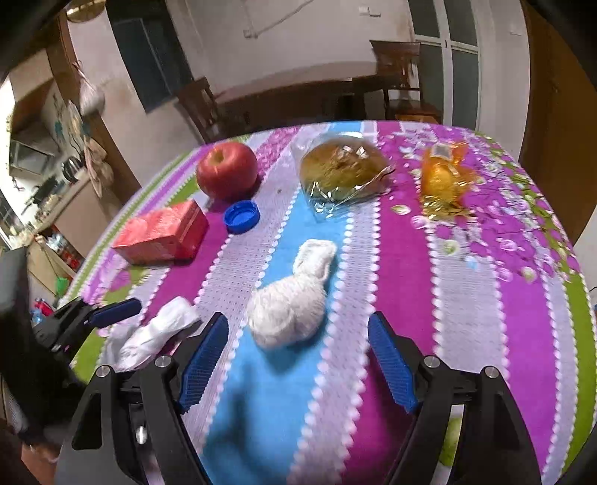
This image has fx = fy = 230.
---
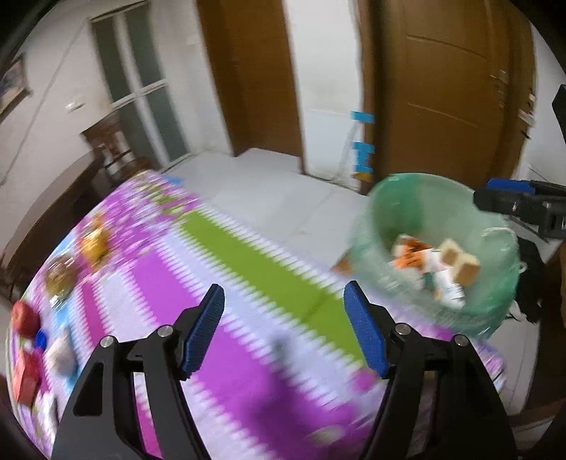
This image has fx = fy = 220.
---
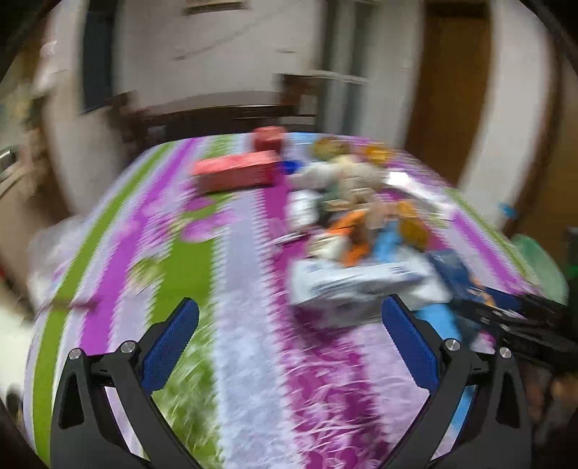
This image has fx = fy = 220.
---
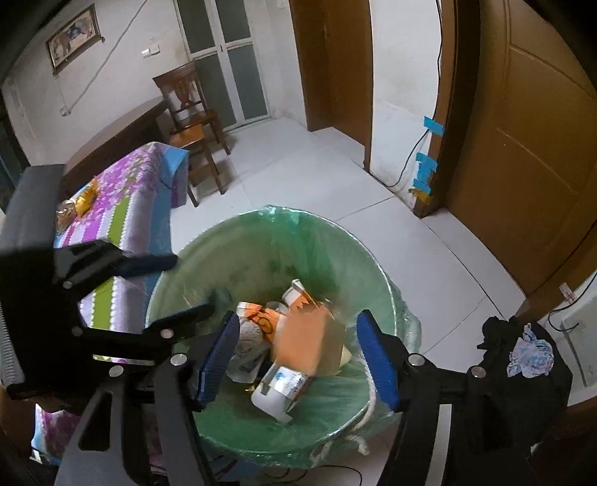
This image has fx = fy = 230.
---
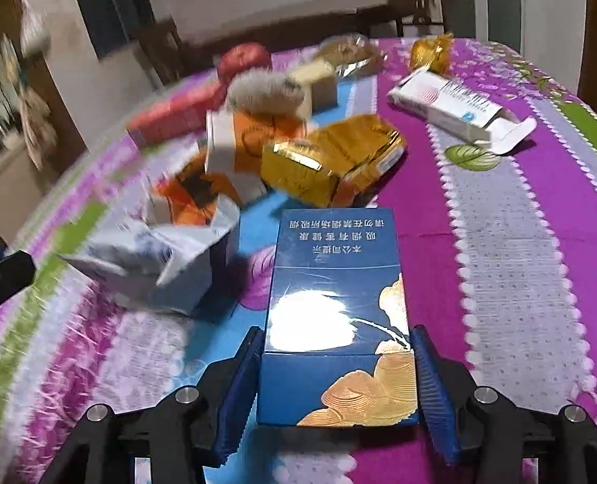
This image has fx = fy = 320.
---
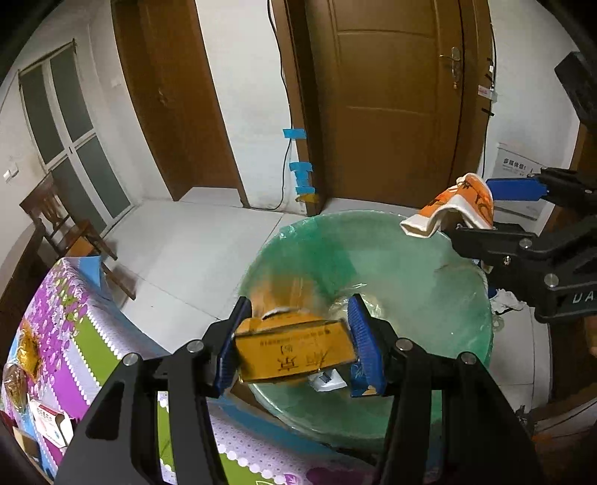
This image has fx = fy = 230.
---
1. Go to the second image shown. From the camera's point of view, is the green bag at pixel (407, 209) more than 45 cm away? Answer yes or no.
No
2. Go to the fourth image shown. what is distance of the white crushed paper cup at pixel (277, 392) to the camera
Approx. 23 cm
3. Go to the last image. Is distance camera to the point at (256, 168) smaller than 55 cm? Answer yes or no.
No
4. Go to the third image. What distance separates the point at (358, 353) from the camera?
Approx. 15 cm
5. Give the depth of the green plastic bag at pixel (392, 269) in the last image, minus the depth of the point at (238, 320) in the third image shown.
13 cm
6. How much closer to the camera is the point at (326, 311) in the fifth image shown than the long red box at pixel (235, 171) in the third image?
18 cm
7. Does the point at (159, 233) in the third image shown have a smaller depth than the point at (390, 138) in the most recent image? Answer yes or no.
Yes
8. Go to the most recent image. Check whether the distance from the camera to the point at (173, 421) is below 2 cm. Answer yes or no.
No
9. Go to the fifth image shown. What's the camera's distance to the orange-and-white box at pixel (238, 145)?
Approx. 20 cm
